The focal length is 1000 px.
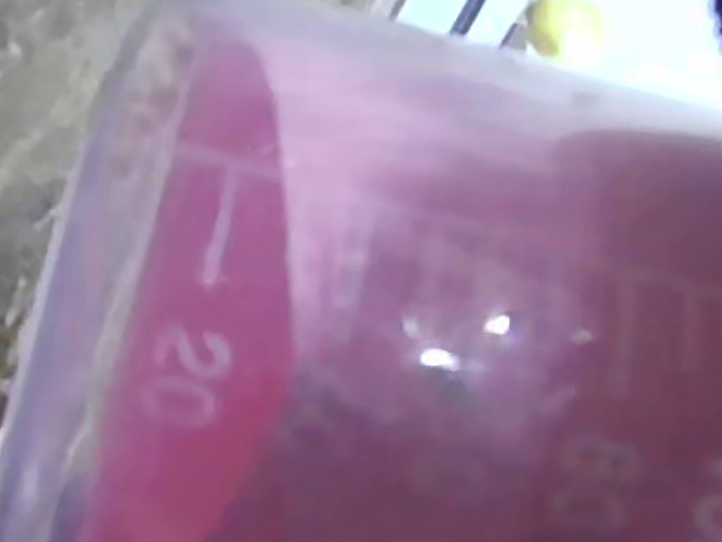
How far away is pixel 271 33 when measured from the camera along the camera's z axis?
0.290 feet

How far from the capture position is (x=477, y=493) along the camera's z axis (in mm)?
85

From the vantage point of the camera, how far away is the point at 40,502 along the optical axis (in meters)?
0.08

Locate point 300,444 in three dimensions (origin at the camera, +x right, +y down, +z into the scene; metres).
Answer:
(-0.005, 0.014, 0.082)

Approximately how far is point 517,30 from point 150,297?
19.57 inches

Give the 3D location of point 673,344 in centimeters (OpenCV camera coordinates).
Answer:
(2.5, 0.6, 8.6)

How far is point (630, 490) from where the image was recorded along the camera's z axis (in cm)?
8.6

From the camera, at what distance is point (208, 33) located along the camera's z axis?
0.284 feet

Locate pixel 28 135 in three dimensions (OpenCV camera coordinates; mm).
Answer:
(-60, -24, 170)

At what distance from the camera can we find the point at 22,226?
184 millimetres

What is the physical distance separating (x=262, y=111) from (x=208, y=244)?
12 millimetres

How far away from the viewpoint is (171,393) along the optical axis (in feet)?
0.27

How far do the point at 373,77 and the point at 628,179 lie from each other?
23 millimetres

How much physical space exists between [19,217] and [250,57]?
0.360 feet

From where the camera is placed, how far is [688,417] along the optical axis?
86 mm

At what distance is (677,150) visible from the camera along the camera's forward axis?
0.300 feet

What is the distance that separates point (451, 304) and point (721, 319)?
0.02 metres

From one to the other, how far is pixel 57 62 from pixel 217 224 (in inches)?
3.94
